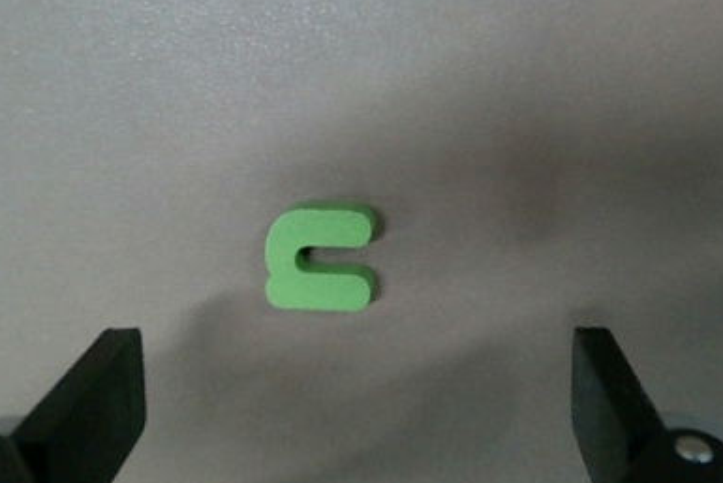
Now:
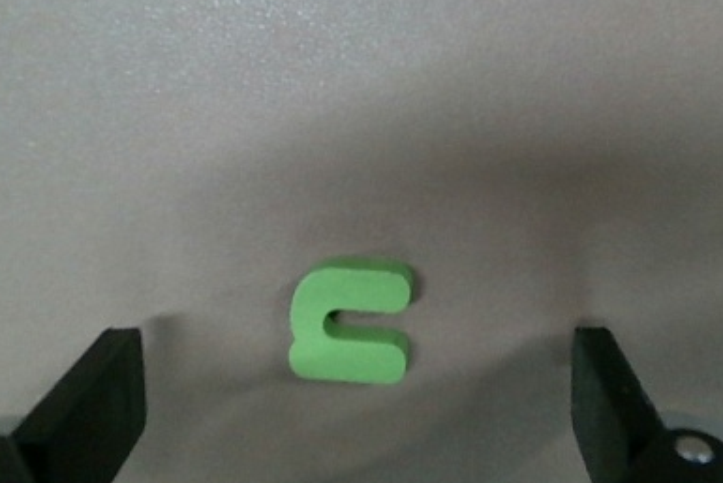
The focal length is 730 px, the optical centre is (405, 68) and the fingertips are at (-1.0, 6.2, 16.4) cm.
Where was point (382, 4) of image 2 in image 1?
out of view
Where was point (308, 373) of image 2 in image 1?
[283, 303]
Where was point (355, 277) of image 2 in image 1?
[322, 217]
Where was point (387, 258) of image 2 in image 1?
[352, 200]
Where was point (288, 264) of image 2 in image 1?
[263, 209]
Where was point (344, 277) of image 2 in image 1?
[312, 217]
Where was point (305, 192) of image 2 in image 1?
[277, 146]
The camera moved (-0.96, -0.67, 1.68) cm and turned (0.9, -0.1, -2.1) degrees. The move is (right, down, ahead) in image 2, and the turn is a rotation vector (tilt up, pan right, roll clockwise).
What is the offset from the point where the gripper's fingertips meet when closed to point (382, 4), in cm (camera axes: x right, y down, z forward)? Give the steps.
Same point in image 1: out of view, so can't triangulate
Depth by eye ≈ 15.1 cm
Right of the camera = (x - centre x) · depth / focal length = (382 - 405) · 15.1 / 730 = -0.5 cm
Down from the camera = (y - centre y) · depth / focal length = (4 - 68) · 15.1 / 730 = -1.3 cm
Offset = (right, down, depth) - fingertips = (-0.5, -1.3, 15.1) - (-1.0, 6.2, 16.4) = (0.5, -7.5, -1.3) cm
Would closing now pinch that exact spot? no
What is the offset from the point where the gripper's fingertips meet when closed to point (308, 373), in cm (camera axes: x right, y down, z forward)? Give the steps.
Same point in image 1: (283, 303)
Lens distortion: small
Without the rotation = (283, 303) rotated by (-0.9, 0.1, 2.1) degrees = (275, 311)
Parallax in y = 311 - 373 = -62 px
Pixels from centre = 311 - 68 = 243 px
Depth = (focal length · move down - pixels from centre · move ahead) / parallax = (730 · (-0.67) - 243 · 1.68) / (-62) = (-489.1 - 408.24) / (-62) = -897.34 / (-62) = 14.5 cm
Right of the camera = (x - centre x) · depth / focal length = (308 - 405) · 14.5 / 730 = -1.9 cm
Down from the camera = (y - centre y) · depth / focal length = (373 - 68) · 14.5 / 730 = 6.1 cm
Offset = (right, down, depth) - fingertips = (-1.9, 6.1, 14.5) - (-1.0, 6.2, 16.4) = (-0.9, -0.1, -1.9) cm
Would closing now pinch that exact spot? yes
